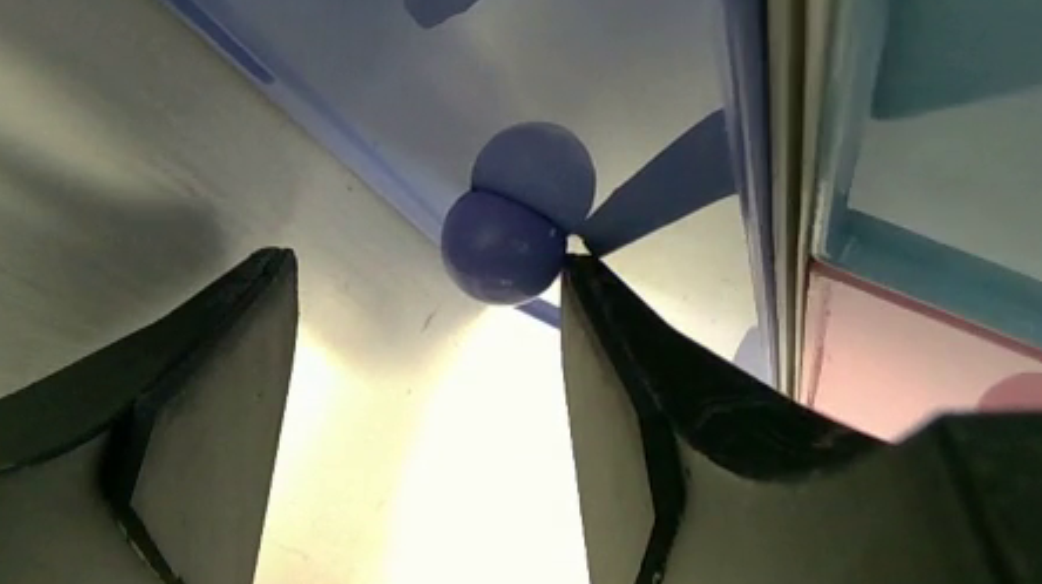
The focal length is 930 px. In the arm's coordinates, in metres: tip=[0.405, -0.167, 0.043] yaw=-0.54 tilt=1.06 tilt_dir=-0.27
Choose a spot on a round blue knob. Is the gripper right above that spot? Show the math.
Round blue knob: pixel (501, 247)
Spot straight below the gripper: (425, 271)
Gap right in the picture: about -0.001 m
Gap up in the picture: about 0.012 m
Picture right, in the arm's axes = (cos(yaw), sin(yaw)) = (cos(-0.54), sin(-0.54)) = (0.858, -0.514)
Picture up, in the arm's axes = (-sin(yaw), cos(yaw)) = (0.514, 0.858)
Move = gap right * picture right + gap up * picture up = -0.001 * (0.858, -0.514) + 0.012 * (0.514, 0.858) = (0.005, 0.011) m
New position = tip + move = (0.405, -0.167) + (0.005, 0.011) = (0.410, -0.156) m
Distance to move = sqrt(0.005^2 + 0.011^2) = 0.012 m
Lined up (within 0.02 m)? 0.012 < 0.02, so yes
